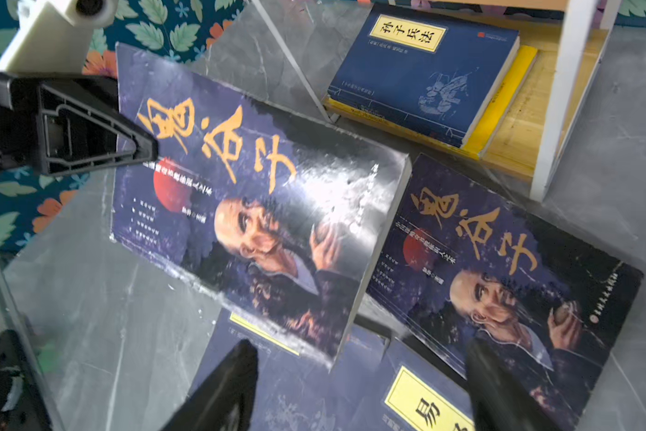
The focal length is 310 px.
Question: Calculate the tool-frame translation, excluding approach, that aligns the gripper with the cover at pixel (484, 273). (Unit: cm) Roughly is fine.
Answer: right: 12cm and down: 11cm

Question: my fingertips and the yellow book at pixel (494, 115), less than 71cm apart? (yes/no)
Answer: yes

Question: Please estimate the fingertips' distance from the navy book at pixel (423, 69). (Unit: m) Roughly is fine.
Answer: 0.31m

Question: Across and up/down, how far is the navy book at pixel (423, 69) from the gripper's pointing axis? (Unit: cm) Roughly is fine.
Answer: right: 8cm and up: 3cm

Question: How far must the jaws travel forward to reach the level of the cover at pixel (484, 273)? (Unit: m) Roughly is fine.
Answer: 0.15m

